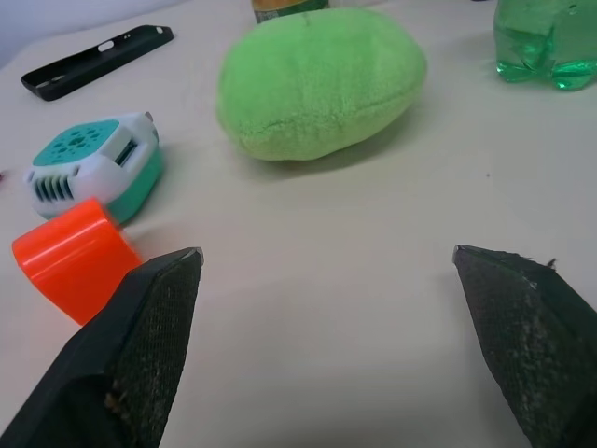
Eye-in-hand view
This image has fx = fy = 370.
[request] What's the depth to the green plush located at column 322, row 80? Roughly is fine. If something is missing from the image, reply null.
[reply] Approx. 162 mm
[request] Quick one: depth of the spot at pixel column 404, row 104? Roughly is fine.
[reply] Approx. 171 mm
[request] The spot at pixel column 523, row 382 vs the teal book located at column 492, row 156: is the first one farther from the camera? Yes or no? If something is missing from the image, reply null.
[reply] null
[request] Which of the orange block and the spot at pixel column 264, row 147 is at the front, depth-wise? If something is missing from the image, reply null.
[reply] The orange block
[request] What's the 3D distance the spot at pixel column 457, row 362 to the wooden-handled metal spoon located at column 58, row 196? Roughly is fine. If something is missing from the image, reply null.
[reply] null
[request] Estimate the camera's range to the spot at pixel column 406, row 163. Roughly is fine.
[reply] Approx. 180 mm
